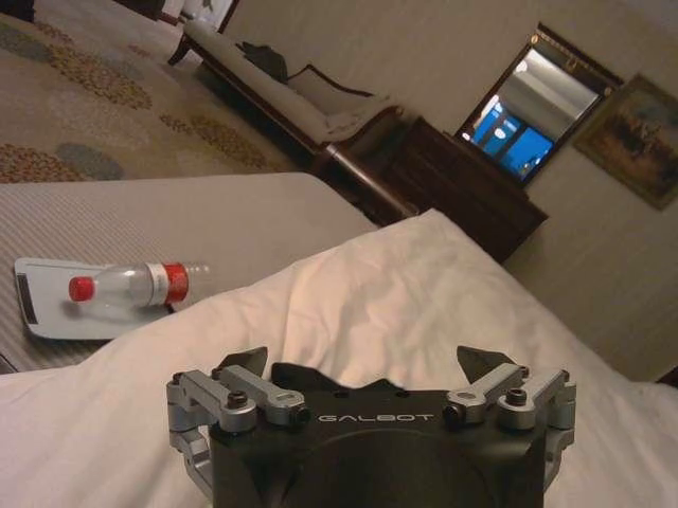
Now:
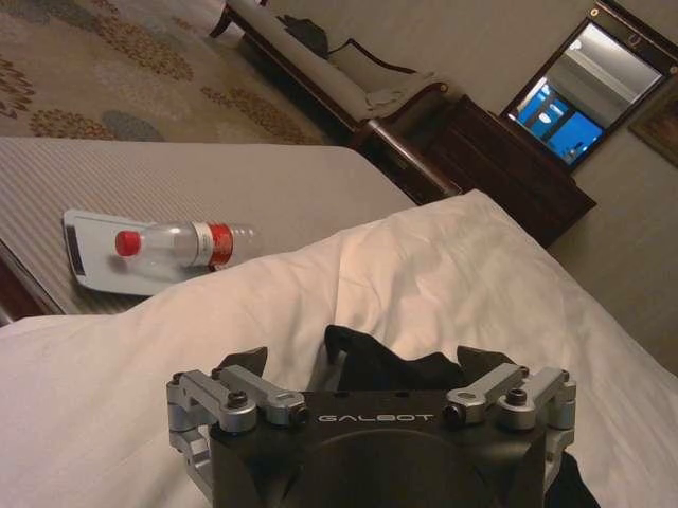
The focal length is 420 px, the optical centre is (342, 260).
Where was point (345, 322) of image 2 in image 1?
[293, 358]
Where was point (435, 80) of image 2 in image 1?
[391, 104]
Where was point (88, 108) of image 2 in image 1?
[41, 141]
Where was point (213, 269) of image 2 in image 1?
[170, 307]
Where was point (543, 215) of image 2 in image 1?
[500, 229]
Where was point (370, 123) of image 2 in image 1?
[328, 148]
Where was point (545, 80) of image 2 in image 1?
[497, 99]
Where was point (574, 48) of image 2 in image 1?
[521, 69]
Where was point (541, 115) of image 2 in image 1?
[497, 131]
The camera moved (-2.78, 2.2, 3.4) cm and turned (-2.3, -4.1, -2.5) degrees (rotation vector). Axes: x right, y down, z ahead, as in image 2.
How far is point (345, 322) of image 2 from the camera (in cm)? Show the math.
Same point in image 1: (293, 358)
Lens distortion: small
With the camera's turn undone = (293, 358) rotated by (2.3, 4.1, 2.5) degrees = (320, 338)
Shift in x = 320 − 345 = -25 px
Pixels from centre = 320 − 342 = -22 px
Depth = (focal length × move right − pixels from centre × move ahead) ÷ shift = (420 × (-2.78) − (-22) × 3.4) ÷ (-25) = (-1167.6 − (-74.8)) ÷ (-25) = -1092.8 ÷ (-25) = 43.7 cm
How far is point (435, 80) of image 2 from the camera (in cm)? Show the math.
Same point in image 1: (391, 104)
Lens distortion: small
With the camera's turn undone = (391, 104) rotated by (2.3, 4.1, 2.5) degrees = (430, 86)
Shift in y = 86 − 80 = 6 px, too small to triangulate
Depth by eye ≈ 271.8 cm
